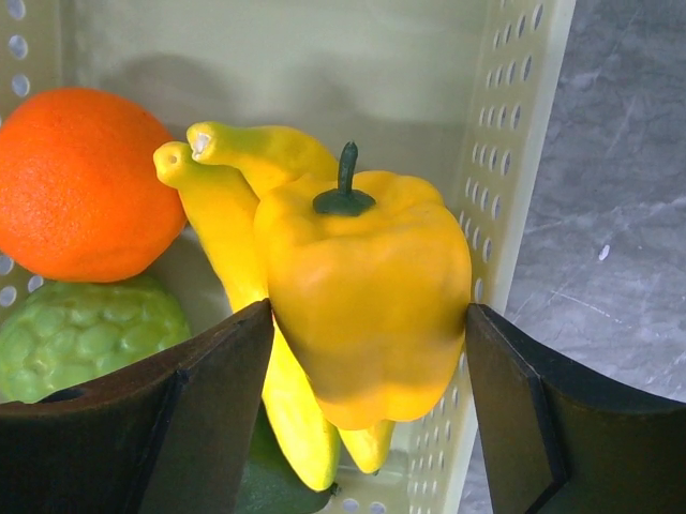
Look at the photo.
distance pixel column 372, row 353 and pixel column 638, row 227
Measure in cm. approximately 16.3 centimeters
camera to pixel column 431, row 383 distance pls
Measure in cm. approximately 15.1 centimeters
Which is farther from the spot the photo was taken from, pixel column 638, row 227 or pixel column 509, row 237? pixel column 638, row 227
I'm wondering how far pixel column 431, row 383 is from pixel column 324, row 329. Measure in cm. approximately 4.5 centimeters
